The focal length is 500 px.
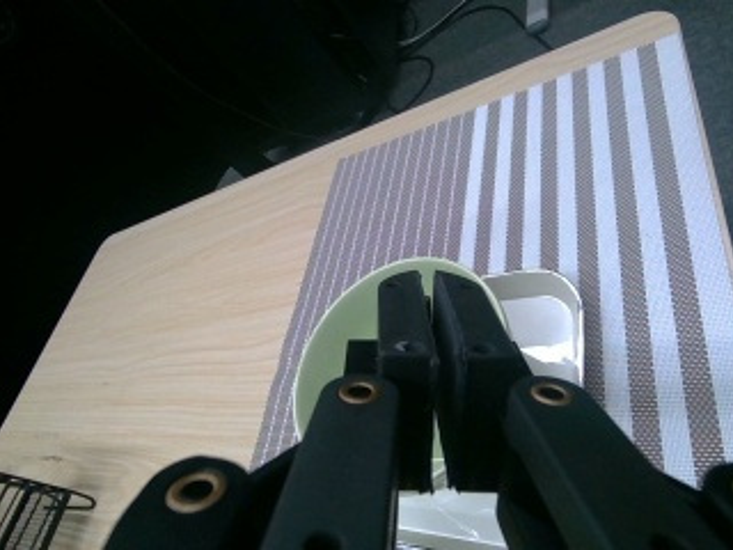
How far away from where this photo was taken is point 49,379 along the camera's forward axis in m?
0.654

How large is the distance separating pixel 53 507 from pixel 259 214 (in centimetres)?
33.5

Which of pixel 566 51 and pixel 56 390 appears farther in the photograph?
pixel 56 390

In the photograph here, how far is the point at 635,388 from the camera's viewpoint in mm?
237

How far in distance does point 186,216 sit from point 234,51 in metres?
1.092

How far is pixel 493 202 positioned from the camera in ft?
1.166

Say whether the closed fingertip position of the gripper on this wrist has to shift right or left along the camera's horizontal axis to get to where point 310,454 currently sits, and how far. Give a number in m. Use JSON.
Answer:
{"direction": "left", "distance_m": 0.017}

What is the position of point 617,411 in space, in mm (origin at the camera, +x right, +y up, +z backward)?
(121, -66, -237)

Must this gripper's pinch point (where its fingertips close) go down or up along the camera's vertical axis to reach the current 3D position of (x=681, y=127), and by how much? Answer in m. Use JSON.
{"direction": "up", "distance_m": 0.096}

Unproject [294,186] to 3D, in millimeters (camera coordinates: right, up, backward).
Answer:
(-78, 95, -537)

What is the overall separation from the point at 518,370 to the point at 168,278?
1.918 feet

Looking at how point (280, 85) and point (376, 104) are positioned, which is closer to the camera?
point (280, 85)

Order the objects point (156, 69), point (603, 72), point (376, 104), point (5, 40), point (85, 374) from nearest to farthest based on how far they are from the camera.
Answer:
point (603, 72)
point (85, 374)
point (5, 40)
point (156, 69)
point (376, 104)

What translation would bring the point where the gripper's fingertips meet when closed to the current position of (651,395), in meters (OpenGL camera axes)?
(0.124, -0.050, -0.119)

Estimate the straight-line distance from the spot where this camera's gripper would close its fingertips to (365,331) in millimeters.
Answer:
181

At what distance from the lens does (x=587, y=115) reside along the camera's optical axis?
34.5 cm

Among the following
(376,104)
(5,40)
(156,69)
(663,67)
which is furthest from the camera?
(376,104)

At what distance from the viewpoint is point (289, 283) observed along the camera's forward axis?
0.449 m

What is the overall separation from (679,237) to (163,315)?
1.627ft

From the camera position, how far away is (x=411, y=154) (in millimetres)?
443

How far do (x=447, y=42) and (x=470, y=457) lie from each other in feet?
6.528

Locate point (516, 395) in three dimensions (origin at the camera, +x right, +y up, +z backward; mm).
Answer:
(21, -17, -69)

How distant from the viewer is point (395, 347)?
0.259 ft

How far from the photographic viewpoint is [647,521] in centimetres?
4.7

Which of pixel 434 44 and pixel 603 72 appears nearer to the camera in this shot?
pixel 603 72

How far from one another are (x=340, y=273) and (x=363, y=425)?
0.351 meters

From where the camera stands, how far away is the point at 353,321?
291 mm
